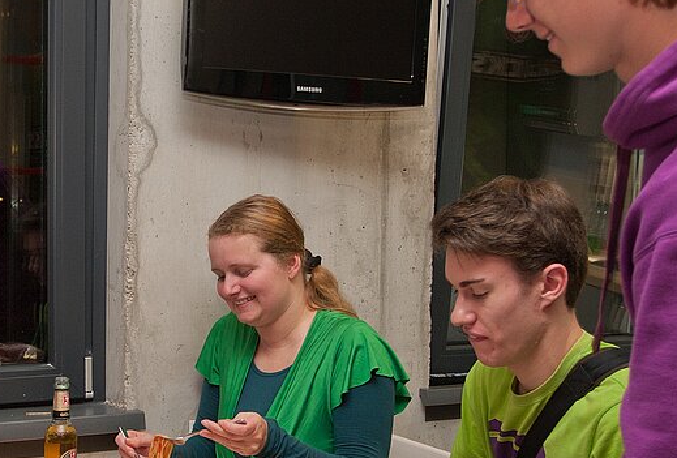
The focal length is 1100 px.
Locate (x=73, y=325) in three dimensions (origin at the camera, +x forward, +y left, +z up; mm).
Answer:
(3182, 786, -285)

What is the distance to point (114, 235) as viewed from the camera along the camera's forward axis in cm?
321

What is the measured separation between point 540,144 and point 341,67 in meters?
1.19

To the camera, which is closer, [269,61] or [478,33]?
[269,61]

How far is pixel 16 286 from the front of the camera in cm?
316

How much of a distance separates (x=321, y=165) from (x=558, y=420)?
1653mm

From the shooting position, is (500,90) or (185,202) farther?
(500,90)

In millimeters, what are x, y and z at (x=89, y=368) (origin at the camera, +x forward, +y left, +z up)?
(3185, 741, -414)

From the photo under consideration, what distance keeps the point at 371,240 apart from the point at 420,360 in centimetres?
45

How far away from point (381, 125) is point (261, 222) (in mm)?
877

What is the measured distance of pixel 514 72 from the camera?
4.15 meters

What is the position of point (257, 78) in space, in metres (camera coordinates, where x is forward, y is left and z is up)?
(3.21, 0.24, 0.43)

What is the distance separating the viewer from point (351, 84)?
337cm

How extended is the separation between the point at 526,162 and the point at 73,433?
239 centimetres

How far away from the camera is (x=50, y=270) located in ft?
10.4

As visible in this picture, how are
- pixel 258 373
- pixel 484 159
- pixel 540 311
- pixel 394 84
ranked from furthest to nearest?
pixel 484 159 → pixel 394 84 → pixel 258 373 → pixel 540 311

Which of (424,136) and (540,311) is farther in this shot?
(424,136)

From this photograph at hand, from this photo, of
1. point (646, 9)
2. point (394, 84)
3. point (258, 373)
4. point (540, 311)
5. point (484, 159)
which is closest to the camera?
point (646, 9)

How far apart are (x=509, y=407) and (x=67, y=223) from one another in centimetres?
158

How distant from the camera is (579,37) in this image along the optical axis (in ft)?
3.85

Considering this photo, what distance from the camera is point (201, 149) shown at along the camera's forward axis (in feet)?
10.6

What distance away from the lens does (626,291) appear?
117cm

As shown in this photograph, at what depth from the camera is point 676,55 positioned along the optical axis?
1.08 meters
